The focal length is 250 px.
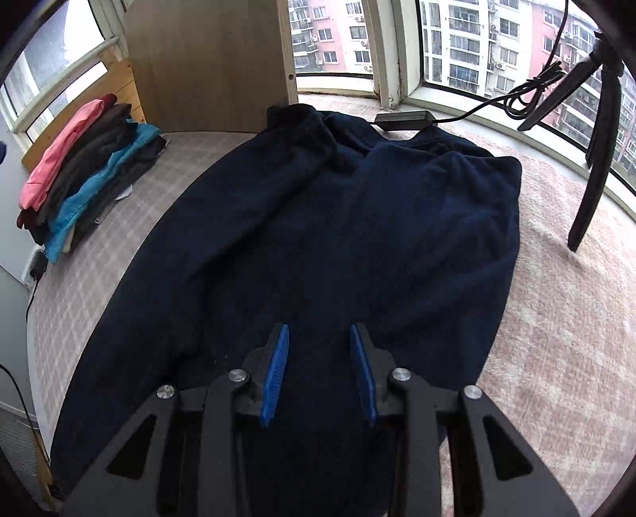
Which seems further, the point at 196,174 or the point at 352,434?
the point at 196,174

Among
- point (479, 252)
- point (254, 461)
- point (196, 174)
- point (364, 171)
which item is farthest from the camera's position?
point (196, 174)

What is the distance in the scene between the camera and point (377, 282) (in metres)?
0.14

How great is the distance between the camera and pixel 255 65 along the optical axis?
20.6 cm

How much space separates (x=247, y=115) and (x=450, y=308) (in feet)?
1.06

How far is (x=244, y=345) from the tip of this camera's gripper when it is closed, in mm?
47

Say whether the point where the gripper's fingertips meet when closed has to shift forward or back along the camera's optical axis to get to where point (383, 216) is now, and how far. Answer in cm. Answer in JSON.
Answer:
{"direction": "forward", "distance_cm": 3.3}

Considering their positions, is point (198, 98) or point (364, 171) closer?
point (364, 171)

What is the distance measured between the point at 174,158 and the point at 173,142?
9.8 cm

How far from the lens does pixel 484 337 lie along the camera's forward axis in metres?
0.12

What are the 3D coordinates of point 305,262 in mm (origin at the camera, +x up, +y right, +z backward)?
(2, -7, -159)

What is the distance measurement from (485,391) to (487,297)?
58 mm

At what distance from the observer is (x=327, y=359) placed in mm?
127

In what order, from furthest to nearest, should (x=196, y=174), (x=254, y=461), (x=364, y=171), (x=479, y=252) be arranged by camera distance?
(x=196, y=174), (x=364, y=171), (x=479, y=252), (x=254, y=461)

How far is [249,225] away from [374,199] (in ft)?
0.31

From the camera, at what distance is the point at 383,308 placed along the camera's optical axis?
0.14 metres

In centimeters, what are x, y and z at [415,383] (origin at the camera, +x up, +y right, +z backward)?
(-3.9, 3.3, -7.0)

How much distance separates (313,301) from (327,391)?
0.174 ft

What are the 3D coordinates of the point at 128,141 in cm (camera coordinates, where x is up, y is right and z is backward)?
(22.1, -33.7, -29.6)

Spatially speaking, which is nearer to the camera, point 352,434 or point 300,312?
point 352,434

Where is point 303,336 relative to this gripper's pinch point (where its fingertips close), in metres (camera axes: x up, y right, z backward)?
(-0.004, -0.009, -0.006)

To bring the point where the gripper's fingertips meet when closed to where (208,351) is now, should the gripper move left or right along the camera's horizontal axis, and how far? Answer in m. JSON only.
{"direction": "left", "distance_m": 0.071}

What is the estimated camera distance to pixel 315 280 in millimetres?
151

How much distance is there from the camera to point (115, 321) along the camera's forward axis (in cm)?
12.7

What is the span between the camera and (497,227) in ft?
0.47

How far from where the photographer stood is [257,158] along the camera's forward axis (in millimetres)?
209

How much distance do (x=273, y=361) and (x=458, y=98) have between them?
367 millimetres
